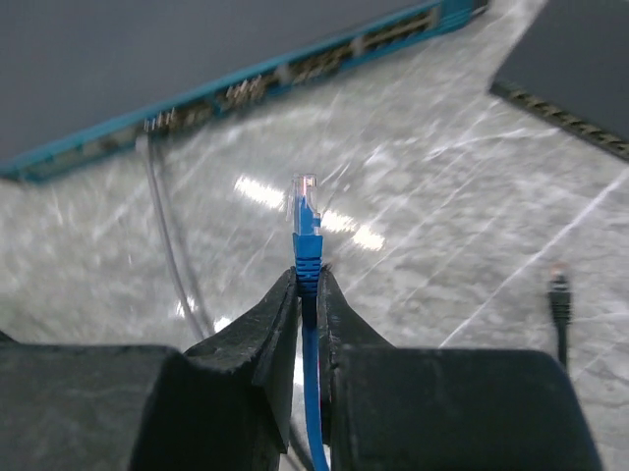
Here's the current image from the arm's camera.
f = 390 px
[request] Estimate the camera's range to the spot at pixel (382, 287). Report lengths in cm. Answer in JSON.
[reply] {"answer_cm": 30.0}
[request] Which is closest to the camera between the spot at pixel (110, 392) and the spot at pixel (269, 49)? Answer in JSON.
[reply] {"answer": "spot at pixel (110, 392)"}
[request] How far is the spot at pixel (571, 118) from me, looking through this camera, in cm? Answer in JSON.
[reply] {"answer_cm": 27.7}
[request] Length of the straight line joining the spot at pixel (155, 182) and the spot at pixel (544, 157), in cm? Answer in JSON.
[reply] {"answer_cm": 33.2}
